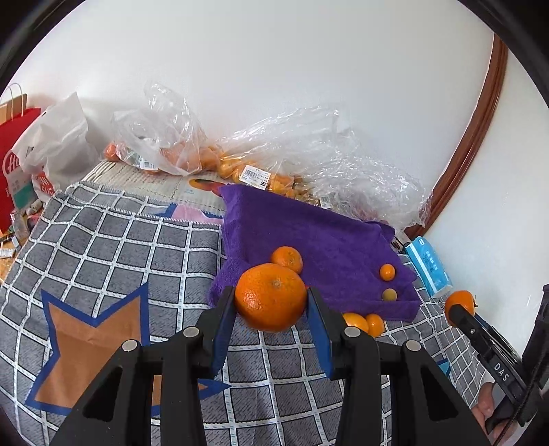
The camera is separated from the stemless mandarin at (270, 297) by 98 millimetres.
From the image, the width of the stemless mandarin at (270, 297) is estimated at 37 millimetres.
